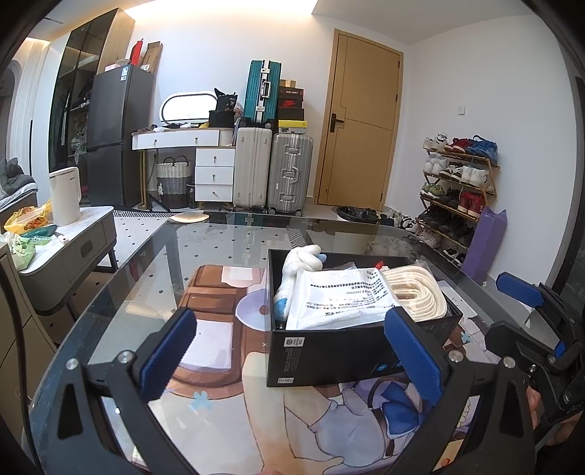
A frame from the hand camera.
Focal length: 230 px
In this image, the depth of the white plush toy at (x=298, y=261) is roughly 20 cm.
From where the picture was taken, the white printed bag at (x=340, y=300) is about 16 cm away.
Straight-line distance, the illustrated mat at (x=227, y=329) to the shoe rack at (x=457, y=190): 188 cm.
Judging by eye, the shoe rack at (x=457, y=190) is 139 cm from the camera.
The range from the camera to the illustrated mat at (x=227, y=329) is 22 cm.
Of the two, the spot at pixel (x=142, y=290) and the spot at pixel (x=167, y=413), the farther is the spot at pixel (x=142, y=290).
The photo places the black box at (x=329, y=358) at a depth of 15 cm.
